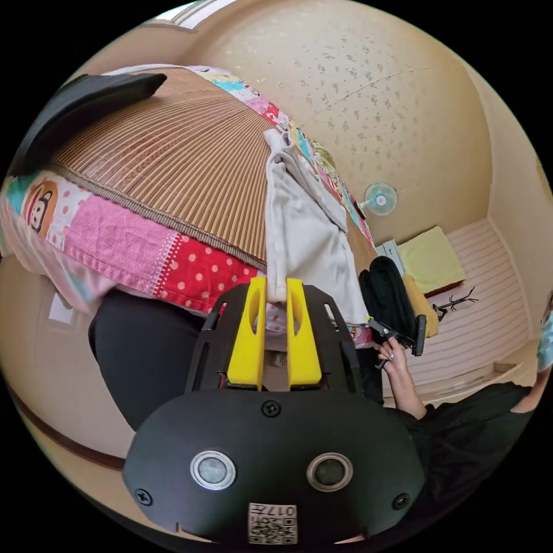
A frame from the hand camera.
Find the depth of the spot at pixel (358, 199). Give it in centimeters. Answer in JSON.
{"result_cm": 247.2}

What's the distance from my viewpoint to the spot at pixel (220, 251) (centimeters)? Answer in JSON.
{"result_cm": 28.9}

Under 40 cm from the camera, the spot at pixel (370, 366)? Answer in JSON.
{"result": false}

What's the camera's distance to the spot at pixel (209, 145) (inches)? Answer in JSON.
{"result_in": 13.7}

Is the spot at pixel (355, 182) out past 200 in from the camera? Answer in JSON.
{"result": false}

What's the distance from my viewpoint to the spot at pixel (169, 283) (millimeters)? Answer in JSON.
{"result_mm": 228}

